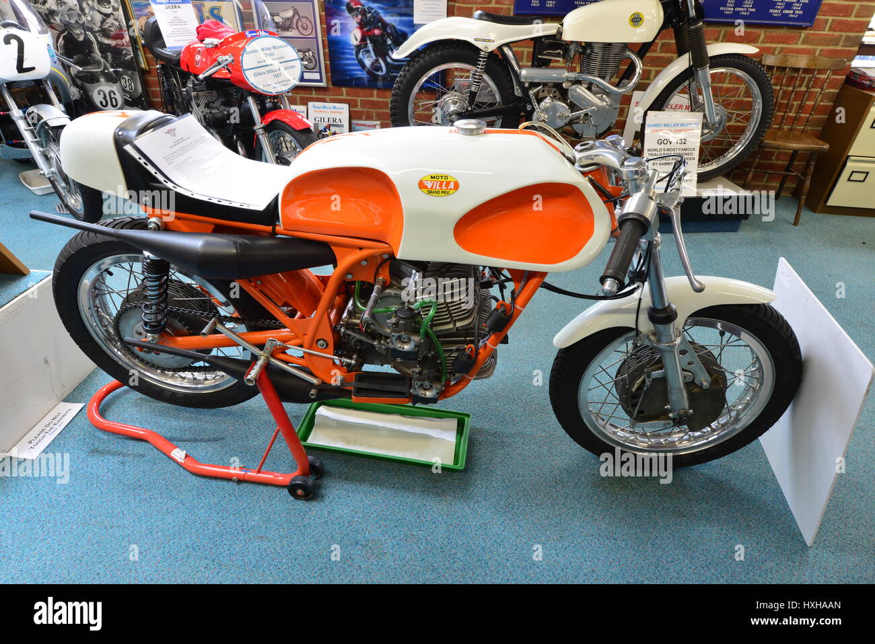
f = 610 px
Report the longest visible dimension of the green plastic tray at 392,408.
approximately 0.46 m
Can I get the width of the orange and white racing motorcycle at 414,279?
approximately 0.60 m
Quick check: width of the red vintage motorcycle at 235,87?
approximately 0.50 m
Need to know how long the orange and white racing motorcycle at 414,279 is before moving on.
approximately 1.66 m
